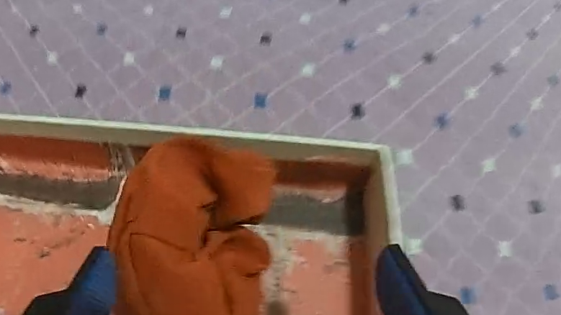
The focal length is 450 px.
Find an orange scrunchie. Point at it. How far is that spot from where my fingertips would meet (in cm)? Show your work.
Where the fingertips would meet: at (244, 262), depth ~ 12.9 cm
Orange scrunchie: at (188, 262), depth ~ 14.4 cm
Forward = object depth - fingertip depth = 14.4 - 12.9 = 1.5 cm
Right of the fingertips ~ -1.9 cm
Down from the fingertips ~ 0.4 cm
Distance = sqrt(forward**2 + right**2 + down**2) = sqrt(1.5**2 + (-1.9)**2 + 0.4**2) = 2.5 cm
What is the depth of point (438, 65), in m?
0.266
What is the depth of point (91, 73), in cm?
25.4
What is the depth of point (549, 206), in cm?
20.6
